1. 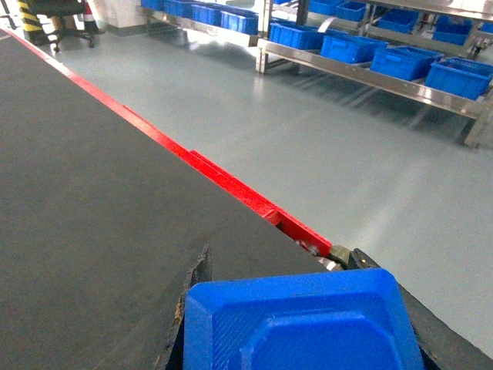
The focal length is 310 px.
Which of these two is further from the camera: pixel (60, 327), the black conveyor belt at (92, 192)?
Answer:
The black conveyor belt at (92, 192).
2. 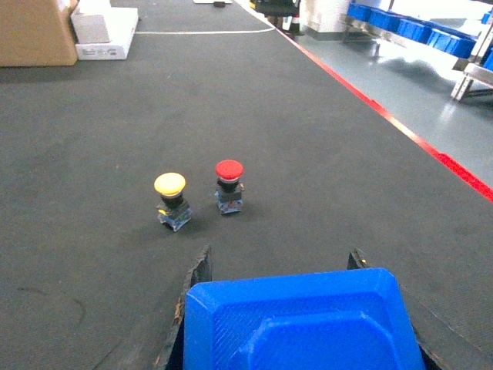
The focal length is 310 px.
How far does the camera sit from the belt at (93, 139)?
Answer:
0.624 m.
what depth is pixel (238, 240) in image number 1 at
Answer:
0.442 m.
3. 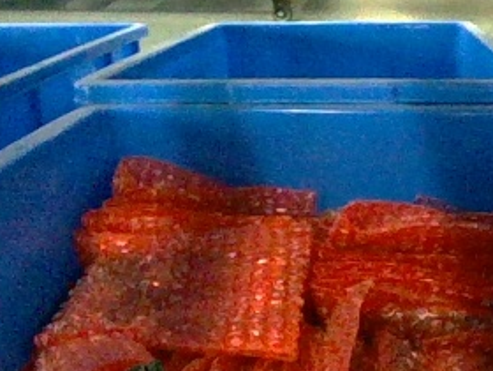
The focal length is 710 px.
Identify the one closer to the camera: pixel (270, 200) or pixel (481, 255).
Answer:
Pixel (481, 255).
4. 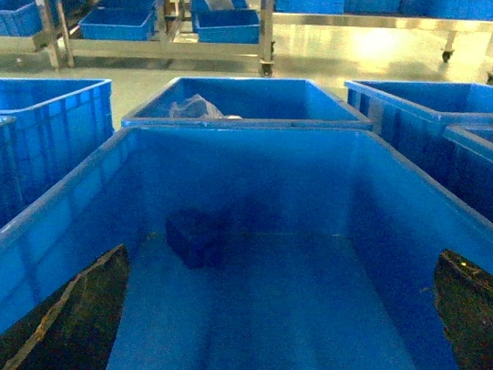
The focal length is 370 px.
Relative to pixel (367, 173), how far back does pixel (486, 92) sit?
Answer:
0.443 m.
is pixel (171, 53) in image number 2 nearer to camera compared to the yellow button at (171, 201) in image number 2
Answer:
No.
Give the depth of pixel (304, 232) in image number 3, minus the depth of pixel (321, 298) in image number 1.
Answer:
0.375 m.
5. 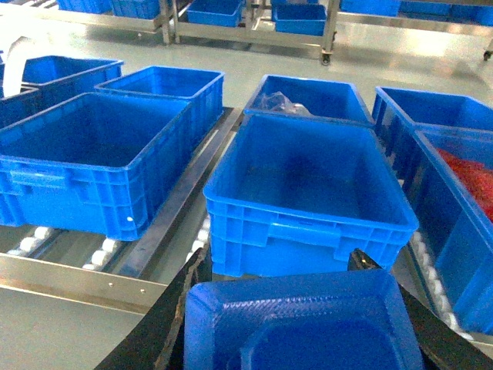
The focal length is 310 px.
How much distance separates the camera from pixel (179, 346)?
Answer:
0.062 m.
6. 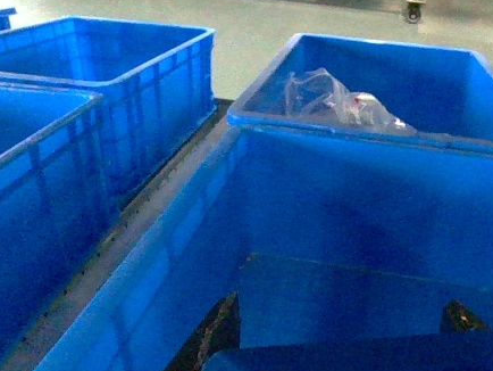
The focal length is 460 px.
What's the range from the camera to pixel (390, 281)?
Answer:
0.485 m.
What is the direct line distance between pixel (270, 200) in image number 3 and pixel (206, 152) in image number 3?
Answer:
0.069 m.
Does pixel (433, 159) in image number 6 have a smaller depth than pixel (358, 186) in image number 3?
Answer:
Yes.
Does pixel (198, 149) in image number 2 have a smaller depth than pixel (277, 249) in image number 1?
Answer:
No.
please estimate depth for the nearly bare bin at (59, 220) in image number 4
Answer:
0.278 m.
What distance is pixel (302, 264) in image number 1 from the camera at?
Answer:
0.417 m.
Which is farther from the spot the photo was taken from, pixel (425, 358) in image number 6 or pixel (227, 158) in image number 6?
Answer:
Pixel (227, 158) in image number 6.
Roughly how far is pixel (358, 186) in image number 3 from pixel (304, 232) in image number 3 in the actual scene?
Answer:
0.094 m.
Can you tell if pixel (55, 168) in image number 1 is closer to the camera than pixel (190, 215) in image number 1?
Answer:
No.
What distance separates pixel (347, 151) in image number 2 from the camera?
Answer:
0.643 m.
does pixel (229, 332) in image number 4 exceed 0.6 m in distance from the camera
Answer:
No.
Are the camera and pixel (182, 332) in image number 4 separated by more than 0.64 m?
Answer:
No.
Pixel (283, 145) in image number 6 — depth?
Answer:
0.468 m.
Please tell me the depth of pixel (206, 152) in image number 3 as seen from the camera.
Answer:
0.525 m.
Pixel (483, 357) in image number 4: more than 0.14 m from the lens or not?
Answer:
No.
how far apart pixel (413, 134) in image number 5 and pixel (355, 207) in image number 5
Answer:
0.239 m.
